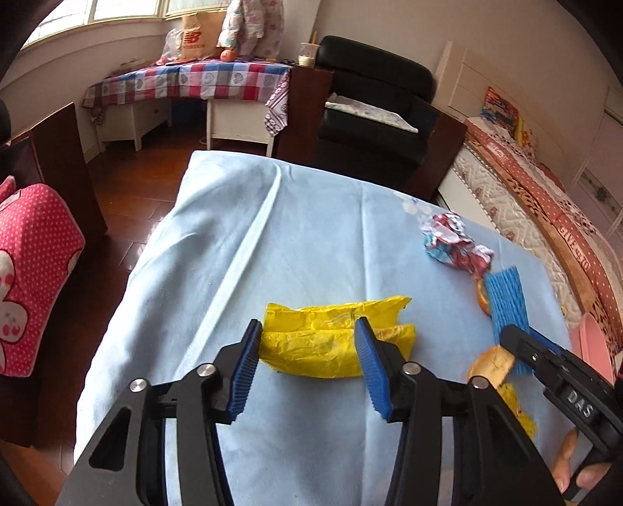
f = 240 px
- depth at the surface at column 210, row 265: 15.4 cm
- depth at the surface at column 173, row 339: 11.8 cm
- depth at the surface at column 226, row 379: 7.4 cm
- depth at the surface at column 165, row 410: 6.1 cm
